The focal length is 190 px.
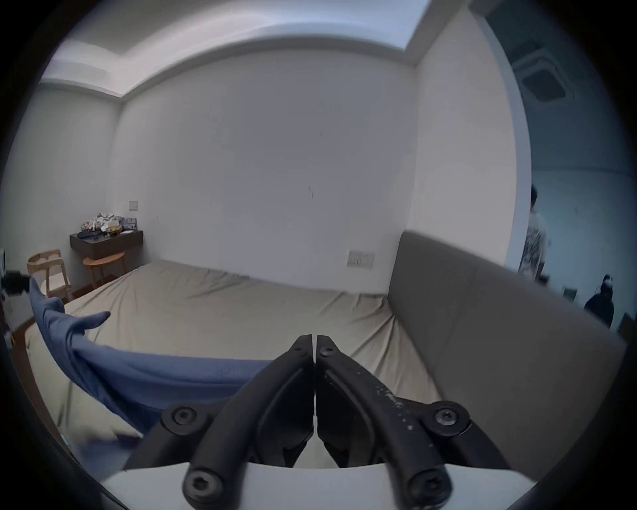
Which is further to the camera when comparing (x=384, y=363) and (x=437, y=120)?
(x=437, y=120)

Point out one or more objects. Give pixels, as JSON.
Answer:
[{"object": "shirt", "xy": [154, 373]}]

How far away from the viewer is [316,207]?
1204mm

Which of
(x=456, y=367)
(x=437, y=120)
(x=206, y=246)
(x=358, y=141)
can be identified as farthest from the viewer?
(x=206, y=246)

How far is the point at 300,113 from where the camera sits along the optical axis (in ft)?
3.408

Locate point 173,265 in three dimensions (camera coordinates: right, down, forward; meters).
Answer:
(-1.212, 0.081, 1.264)

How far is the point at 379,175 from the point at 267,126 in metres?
0.831

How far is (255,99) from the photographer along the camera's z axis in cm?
100.7

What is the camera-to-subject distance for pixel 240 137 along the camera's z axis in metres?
1.090

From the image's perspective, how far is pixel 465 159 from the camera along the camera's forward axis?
59.0 centimetres

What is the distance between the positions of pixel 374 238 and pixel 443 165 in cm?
64.9

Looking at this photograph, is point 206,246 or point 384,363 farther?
point 206,246

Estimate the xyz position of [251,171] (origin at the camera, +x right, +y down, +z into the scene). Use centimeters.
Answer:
(-45.5, -57.4, 115.4)

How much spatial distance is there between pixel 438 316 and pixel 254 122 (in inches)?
61.44

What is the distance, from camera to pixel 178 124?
1035mm

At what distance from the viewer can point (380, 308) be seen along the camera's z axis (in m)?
1.139

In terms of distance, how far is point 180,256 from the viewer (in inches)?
52.41

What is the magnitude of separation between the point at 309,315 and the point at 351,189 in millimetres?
818
